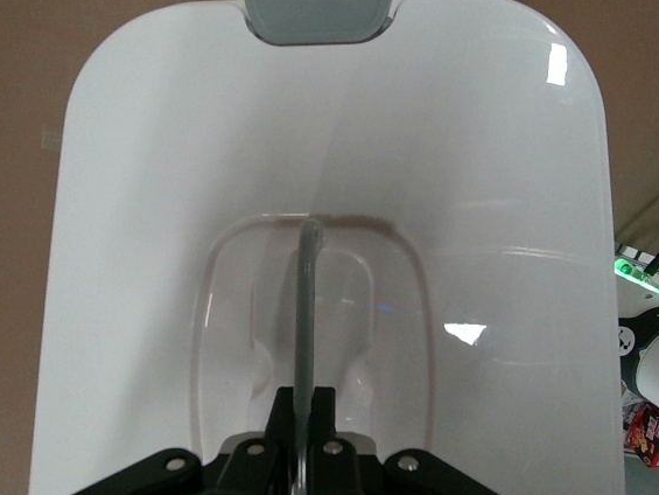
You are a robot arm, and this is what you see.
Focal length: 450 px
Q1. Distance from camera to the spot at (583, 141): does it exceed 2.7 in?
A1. yep

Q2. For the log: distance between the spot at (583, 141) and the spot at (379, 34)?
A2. ~90 mm

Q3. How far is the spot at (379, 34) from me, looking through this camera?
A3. ~179 mm

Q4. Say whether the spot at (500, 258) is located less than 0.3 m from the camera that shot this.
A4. yep

